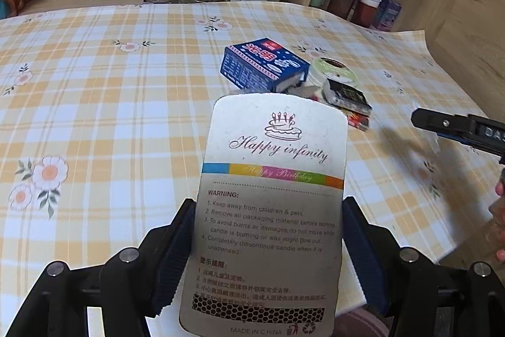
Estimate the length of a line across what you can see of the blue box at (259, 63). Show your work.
True size ≈ 11.2 cm
Edges: (223, 58), (308, 71)
Size in the image = √((308 - 223)² + (71 - 58)²) = 86 px
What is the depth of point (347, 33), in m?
0.605
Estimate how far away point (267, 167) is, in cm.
10.9
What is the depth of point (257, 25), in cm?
50.1
